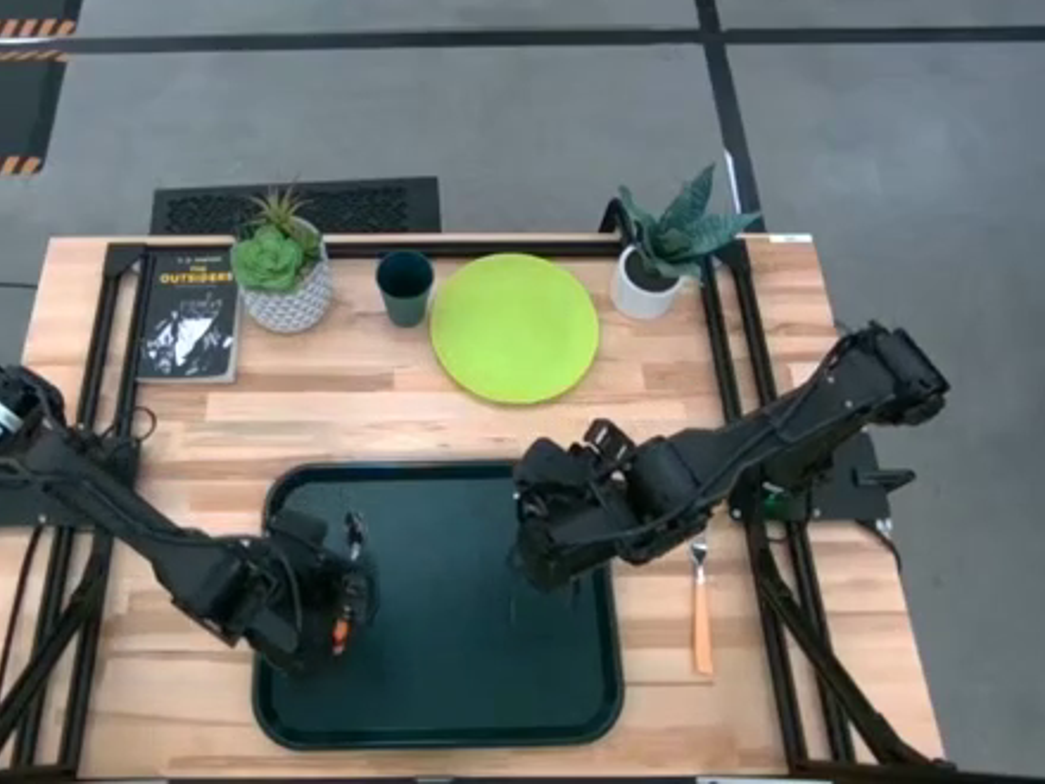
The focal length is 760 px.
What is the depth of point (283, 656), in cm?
71.0
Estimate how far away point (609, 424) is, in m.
0.78
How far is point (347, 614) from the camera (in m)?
0.81
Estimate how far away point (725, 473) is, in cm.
59.9
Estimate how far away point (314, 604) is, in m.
0.84
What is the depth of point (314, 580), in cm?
83.2
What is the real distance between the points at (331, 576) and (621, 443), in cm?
34.9
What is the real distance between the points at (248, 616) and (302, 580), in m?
0.10
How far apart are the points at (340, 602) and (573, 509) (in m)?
0.30
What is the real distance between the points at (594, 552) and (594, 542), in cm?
0.8
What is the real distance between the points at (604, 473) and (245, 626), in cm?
36.9
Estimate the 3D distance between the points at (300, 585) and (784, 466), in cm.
57.0
